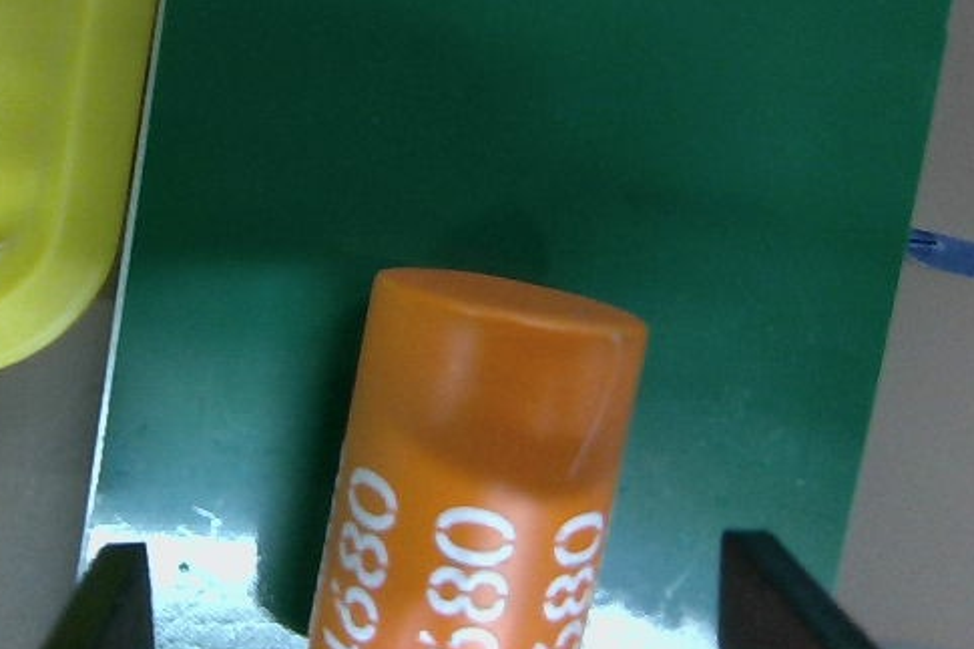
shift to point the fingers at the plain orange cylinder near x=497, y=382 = 0.01 metres to the right and 0.04 metres up
